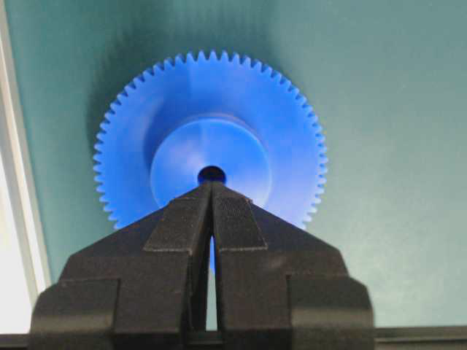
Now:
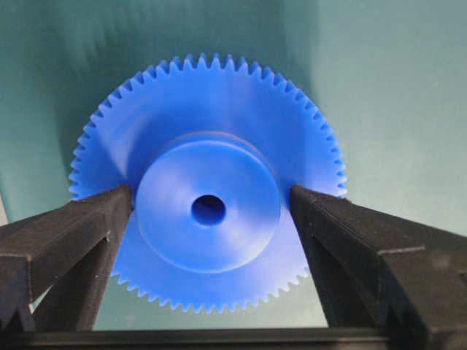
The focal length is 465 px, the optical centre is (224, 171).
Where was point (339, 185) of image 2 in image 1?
[321, 165]
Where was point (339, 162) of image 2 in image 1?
[322, 145]
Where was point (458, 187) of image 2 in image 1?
[421, 175]
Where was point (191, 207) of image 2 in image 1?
[197, 175]
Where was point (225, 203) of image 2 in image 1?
[225, 173]
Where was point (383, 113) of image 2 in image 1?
[359, 108]
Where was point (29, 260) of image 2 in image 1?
on the gripper
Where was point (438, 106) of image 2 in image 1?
[405, 105]
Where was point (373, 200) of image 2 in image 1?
[350, 183]
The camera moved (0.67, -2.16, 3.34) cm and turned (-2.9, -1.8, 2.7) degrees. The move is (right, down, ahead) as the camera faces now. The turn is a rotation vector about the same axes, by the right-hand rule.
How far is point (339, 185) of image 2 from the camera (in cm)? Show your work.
Match in image 1: (321, 165)
Lens distortion: small
Without the rotation = (321, 165) rotated by (2.9, 1.8, -2.7) degrees = (336, 136)
Parallax in y = 136 - 185 = -49 px
Pixels from centre = 136 - 171 = -35 px
Depth = (focal length * move down - pixels from centre * move ahead) / parallax = (465 * (-2.16) - (-35) * 3.34) / (-49) = (-1004.4 - (-116.9)) / (-49) = -887.5 / (-49) = 18.1 cm
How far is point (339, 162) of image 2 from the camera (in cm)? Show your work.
Match in image 1: (322, 145)
Lens distortion: small
Without the rotation = (322, 145) rotated by (2.9, 1.8, -2.7) degrees = (336, 116)
Parallax in y = 116 - 162 = -46 px
Pixels from centre = 116 - 171 = -55 px
Depth = (focal length * move down - pixels from centre * move ahead) / parallax = (465 * (-2.16) - (-55) * 3.34) / (-46) = (-1004.4 - (-183.7)) / (-46) = -820.7 / (-46) = 17.8 cm
